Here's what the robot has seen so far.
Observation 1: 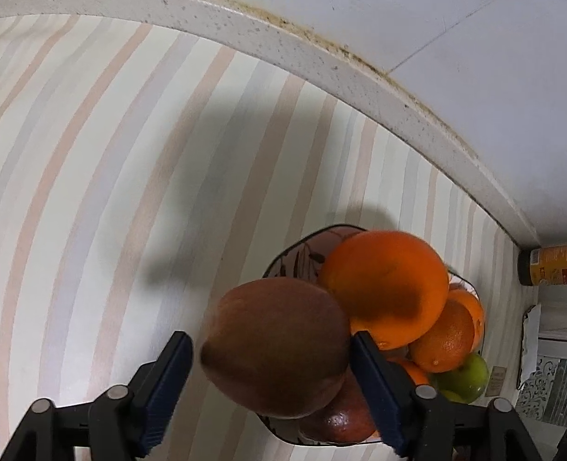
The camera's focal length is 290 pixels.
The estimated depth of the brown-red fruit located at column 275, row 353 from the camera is 9 cm.
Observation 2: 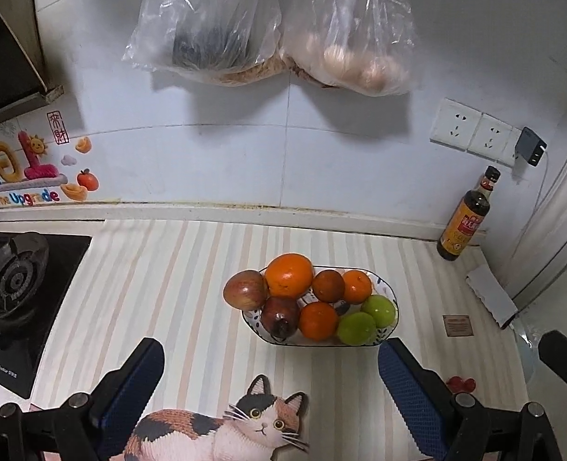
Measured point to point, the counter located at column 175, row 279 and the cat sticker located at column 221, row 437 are 30 cm apart.
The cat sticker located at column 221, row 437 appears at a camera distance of 32 cm.
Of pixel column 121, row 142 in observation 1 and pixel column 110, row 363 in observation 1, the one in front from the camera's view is pixel column 110, row 363 in observation 1.
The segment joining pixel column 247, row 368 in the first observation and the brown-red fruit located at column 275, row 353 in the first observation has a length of 1 cm.
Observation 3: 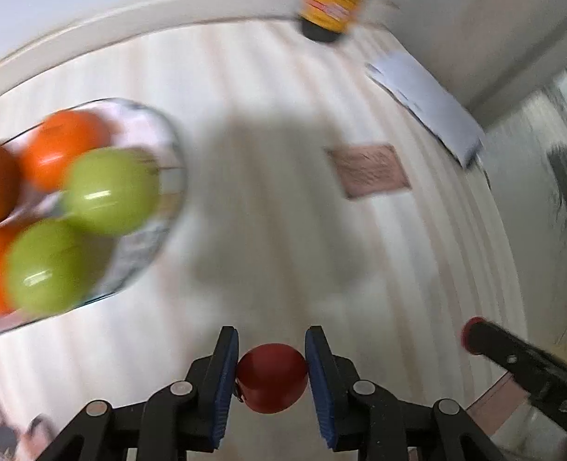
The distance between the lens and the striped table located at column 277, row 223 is 20 cm.
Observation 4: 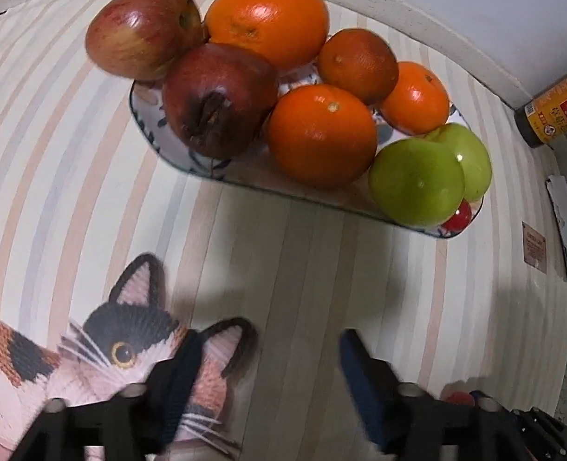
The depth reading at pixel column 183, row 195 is 17 cm.
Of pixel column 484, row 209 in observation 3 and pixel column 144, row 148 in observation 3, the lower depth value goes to pixel column 144, row 148 in observation 3.
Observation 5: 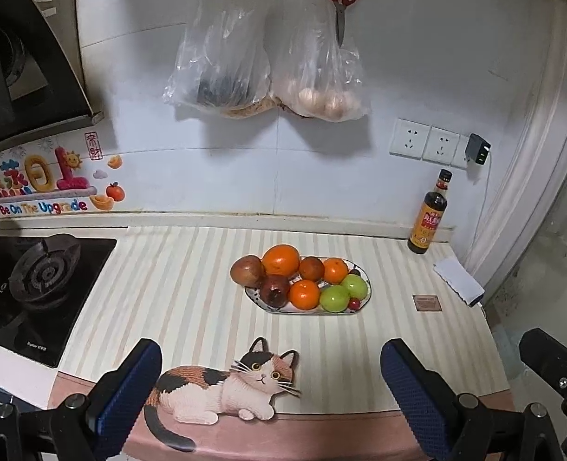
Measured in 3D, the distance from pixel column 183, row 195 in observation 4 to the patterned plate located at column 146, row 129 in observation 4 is 5 cm.
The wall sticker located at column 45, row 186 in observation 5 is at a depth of 65 cm.
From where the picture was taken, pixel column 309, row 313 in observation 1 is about 10 cm away.
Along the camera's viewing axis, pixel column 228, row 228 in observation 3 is 19 cm out.
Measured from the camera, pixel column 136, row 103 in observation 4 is 15 cm away.
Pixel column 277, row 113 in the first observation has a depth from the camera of 21 cm.
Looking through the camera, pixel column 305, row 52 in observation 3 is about 26 cm away.
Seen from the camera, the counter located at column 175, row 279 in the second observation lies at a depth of 51 cm.
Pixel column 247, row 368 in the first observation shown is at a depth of 9 cm.
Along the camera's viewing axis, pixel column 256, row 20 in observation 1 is 18 cm out.
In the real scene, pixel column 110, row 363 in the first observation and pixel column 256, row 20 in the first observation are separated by 26 cm, point to point.
